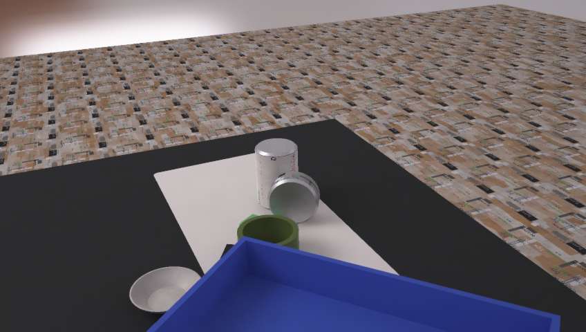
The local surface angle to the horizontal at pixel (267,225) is 90°.
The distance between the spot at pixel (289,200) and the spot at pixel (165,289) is 9.8 inches.
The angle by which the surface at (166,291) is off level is 0°.
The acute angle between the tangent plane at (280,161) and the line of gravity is 0°.
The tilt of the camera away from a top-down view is 65°.
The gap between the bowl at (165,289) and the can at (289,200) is 7.5 inches.
